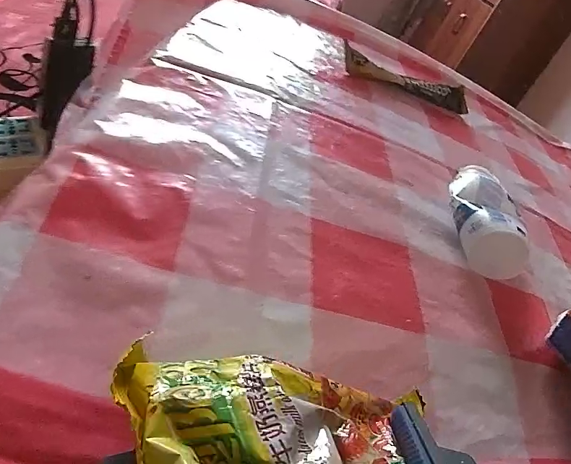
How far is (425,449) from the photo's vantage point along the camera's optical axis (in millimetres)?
86

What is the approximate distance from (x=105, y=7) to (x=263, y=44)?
39.5 centimetres

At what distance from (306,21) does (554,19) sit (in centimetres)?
143.2

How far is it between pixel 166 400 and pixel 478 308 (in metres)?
0.19

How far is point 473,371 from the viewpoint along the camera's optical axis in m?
0.19

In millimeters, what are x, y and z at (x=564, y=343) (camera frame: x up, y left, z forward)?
(-55, -152, 201)

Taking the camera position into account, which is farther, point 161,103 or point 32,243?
point 161,103

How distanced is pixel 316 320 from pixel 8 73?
435mm

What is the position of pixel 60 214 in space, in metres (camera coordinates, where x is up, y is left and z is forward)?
(0.010, 0.089, 0.160)

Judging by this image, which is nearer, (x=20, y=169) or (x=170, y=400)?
(x=170, y=400)

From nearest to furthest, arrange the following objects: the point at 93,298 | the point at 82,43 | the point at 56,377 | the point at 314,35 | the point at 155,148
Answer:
the point at 56,377, the point at 93,298, the point at 155,148, the point at 82,43, the point at 314,35

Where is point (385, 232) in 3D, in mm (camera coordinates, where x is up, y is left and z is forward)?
(1, -53, 233)

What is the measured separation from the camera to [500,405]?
17.9 centimetres

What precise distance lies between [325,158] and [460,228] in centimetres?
8.9

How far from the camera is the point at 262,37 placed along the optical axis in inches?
14.31

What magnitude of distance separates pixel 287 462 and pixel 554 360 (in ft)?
0.70

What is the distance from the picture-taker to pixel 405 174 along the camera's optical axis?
0.941ft

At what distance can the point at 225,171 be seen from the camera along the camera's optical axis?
0.712ft

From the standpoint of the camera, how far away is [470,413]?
17.0cm

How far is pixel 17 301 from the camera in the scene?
0.13 metres

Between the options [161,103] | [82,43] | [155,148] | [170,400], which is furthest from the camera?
[82,43]

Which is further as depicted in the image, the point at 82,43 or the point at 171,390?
the point at 82,43

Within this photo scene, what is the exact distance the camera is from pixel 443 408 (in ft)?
0.55
